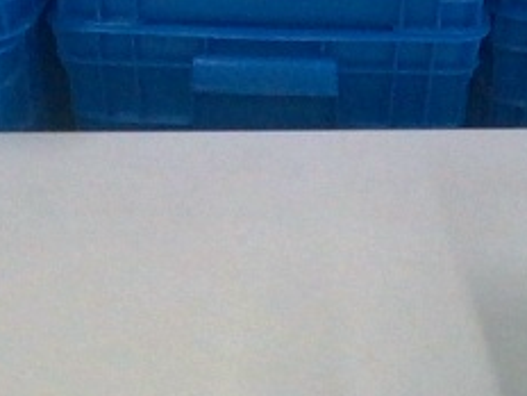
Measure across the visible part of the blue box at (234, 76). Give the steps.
Real size: about 28.9 cm
Endpoints: (68, 73), (470, 82)
Size in the image = sqrt((470 - 68)^2 + (82 - 73)^2) = 402 px
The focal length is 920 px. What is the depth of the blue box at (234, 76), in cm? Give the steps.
Distance from the camera = focal length * real size / size in the image = 920 * 28.9 / 402 = 66.1 cm
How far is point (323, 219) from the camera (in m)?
0.535
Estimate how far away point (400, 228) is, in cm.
52.7
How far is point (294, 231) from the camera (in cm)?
52.7
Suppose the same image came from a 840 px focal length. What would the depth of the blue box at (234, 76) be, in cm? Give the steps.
Distance from the camera = focal length * real size / size in the image = 840 * 28.9 / 402 = 60.4 cm
